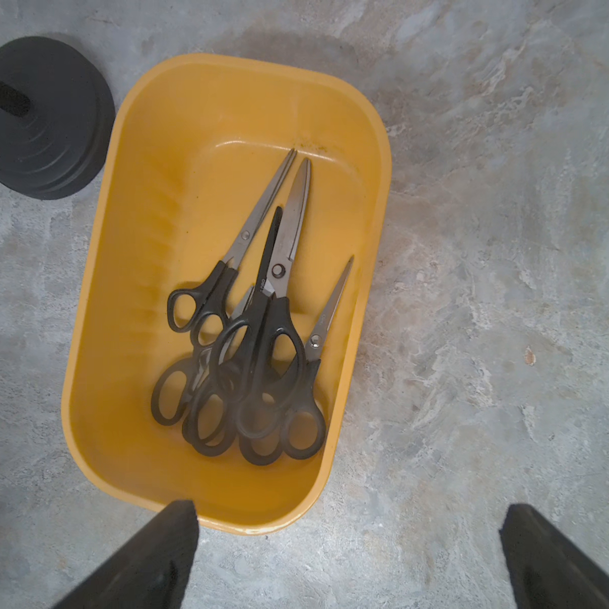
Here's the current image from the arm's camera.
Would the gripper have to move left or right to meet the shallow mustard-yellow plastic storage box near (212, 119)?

Left

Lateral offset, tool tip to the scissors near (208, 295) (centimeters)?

Left by 10.7 cm

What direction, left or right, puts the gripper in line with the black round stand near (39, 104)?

Left

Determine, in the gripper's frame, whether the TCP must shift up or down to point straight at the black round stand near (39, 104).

Up

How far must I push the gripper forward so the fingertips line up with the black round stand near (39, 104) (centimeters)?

About 23.8 cm

